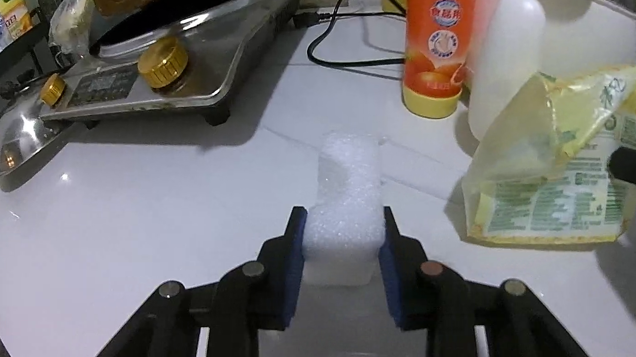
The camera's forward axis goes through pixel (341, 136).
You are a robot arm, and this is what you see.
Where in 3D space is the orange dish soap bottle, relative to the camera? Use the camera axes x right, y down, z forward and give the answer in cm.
(7.0, -8.9, 17.1)
